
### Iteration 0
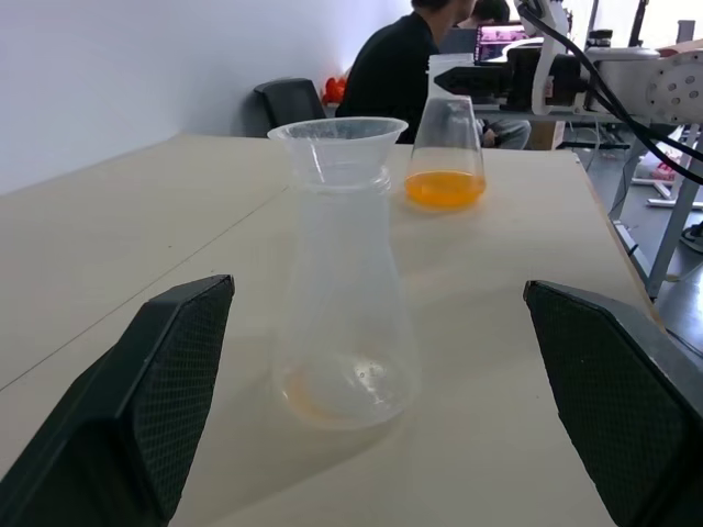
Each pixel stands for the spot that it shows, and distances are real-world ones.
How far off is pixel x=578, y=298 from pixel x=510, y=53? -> Approx. 32.1 centimeters.
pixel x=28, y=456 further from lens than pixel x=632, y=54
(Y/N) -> N.
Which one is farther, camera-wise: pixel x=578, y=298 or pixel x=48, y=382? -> Pixel x=48, y=382.

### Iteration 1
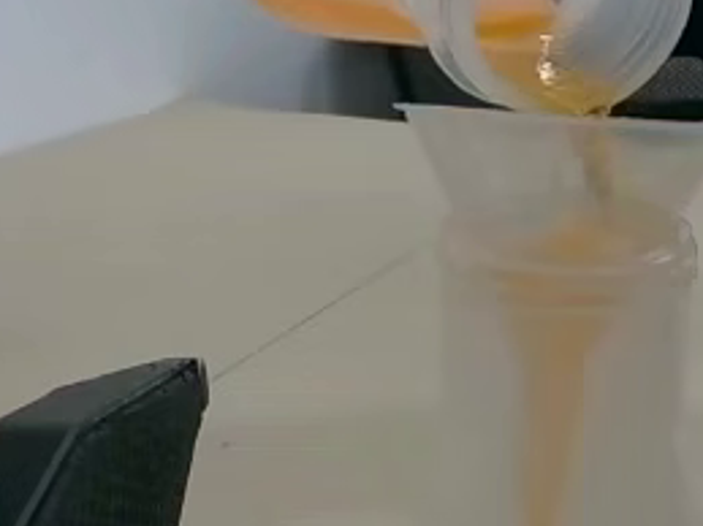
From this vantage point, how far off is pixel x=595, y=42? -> Approx. 20.6 centimeters.
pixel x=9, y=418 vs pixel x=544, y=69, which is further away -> Pixel x=544, y=69.
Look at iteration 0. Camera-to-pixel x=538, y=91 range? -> Approx. 32.9 centimeters.
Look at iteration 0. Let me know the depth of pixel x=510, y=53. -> Approx. 33.9 centimeters.
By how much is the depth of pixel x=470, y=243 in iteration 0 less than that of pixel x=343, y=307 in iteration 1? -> 12.0 centimeters.
